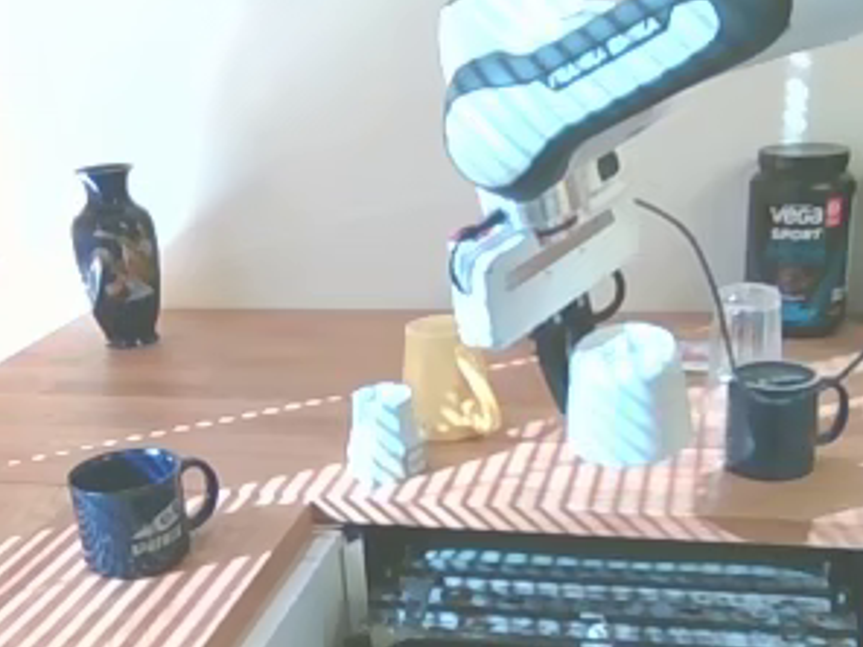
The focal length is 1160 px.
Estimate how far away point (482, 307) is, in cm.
89.2
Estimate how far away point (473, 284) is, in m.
0.89
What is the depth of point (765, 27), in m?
0.62
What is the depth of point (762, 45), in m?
0.64
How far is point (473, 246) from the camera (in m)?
0.89
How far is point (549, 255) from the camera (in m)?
0.94
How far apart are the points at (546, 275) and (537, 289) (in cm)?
1.5
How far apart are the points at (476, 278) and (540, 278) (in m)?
0.07
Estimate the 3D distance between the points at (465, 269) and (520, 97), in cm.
18.1
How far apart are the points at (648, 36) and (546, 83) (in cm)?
7.5
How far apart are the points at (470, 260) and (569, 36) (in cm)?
22.1
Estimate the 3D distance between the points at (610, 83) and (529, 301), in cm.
25.6
